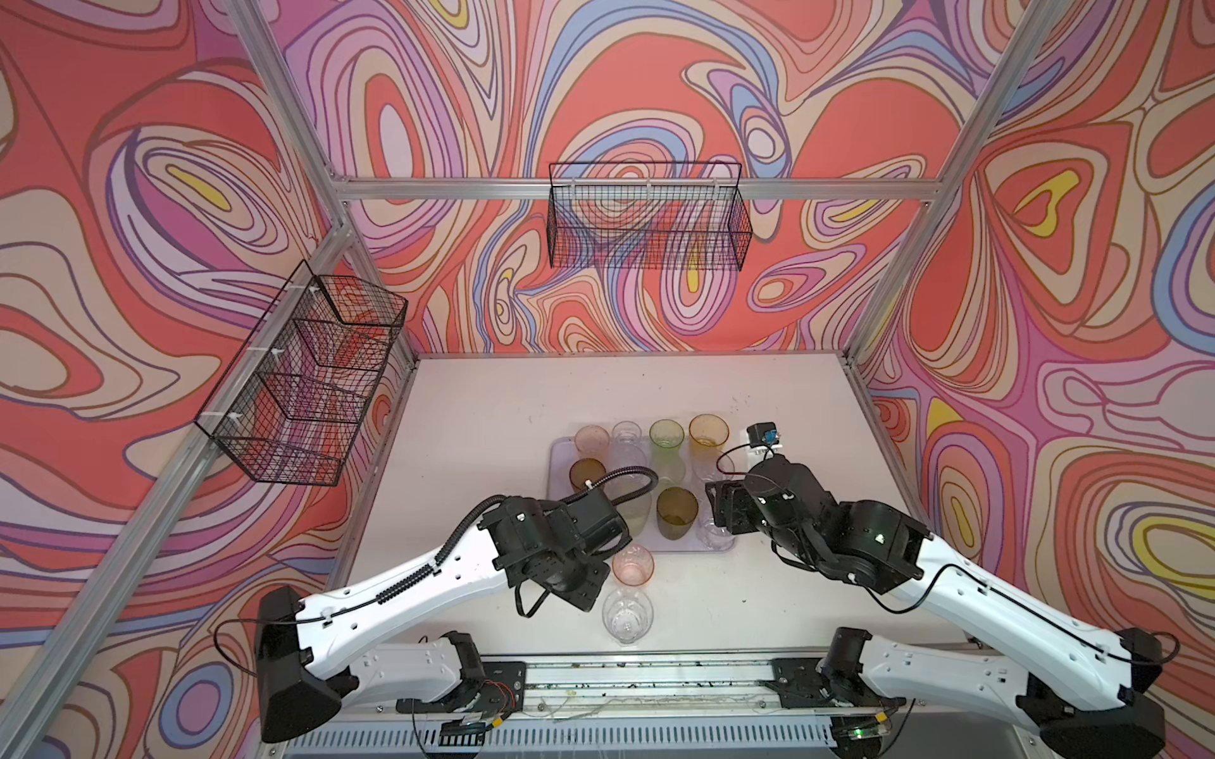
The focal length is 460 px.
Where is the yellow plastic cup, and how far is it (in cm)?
(706, 430), 102.5 cm
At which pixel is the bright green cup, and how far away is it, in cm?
(666, 435), 103.6 cm
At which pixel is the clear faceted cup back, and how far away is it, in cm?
(722, 540), 85.4 cm
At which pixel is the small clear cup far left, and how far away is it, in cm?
(626, 435), 103.0 cm
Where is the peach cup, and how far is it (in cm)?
(592, 441), 101.3 cm
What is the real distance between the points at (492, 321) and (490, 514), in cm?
78.8
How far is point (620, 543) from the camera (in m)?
0.570
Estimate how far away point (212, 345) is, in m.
0.655
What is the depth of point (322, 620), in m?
0.410
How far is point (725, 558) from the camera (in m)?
0.892
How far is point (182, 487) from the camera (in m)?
0.579
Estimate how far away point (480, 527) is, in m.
0.483
